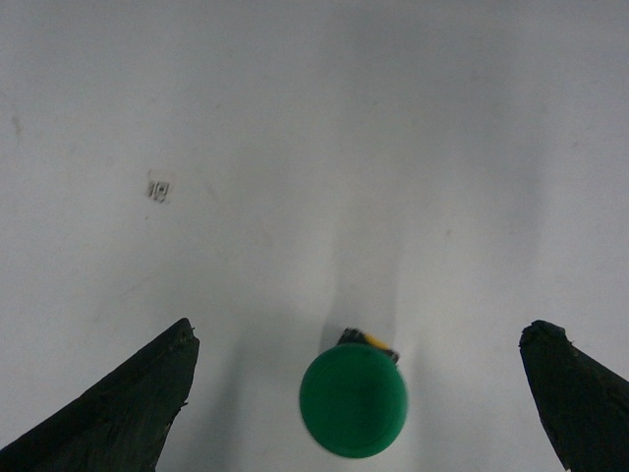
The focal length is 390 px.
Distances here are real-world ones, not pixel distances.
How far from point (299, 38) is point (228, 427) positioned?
24.5 centimetres

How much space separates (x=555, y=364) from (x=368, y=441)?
0.235 feet

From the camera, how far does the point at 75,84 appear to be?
0.269 meters

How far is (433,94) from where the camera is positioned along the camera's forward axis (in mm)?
246

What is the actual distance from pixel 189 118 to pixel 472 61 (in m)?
0.186

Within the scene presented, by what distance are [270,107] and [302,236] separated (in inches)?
3.46

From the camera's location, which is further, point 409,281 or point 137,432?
point 409,281

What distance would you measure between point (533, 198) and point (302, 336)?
157 millimetres

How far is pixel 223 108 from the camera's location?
0.254 metres

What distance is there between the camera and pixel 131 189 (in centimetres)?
24.7

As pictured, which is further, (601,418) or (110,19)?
(110,19)

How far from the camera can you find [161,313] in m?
0.228

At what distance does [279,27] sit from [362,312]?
0.645ft

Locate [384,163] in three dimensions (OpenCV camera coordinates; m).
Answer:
(0.039, -0.047, 0.238)

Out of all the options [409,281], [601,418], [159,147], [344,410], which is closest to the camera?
[601,418]

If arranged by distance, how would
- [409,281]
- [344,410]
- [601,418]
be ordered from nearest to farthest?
[601,418] → [344,410] → [409,281]

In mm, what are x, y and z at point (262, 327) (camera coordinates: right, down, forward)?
(-32, 49, 222)

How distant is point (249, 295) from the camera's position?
0.226 meters

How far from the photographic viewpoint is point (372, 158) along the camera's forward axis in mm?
239

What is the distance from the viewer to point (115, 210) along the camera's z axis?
244 millimetres

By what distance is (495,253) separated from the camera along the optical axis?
22.3 cm

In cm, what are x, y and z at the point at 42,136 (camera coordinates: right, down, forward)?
(-18.6, -7.1, 26.2)

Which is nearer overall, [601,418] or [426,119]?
[601,418]
